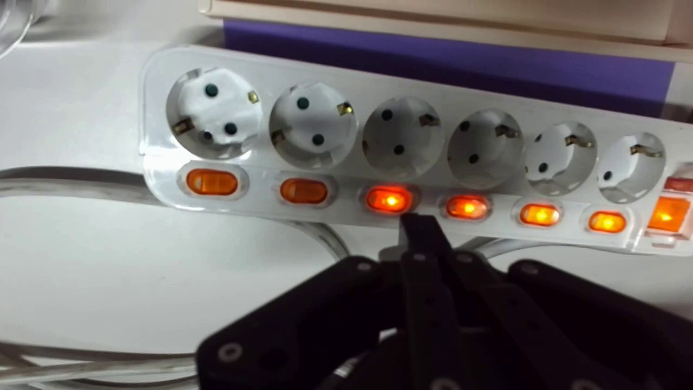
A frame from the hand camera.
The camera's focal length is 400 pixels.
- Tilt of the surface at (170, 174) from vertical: 87°
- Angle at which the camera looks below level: 69°
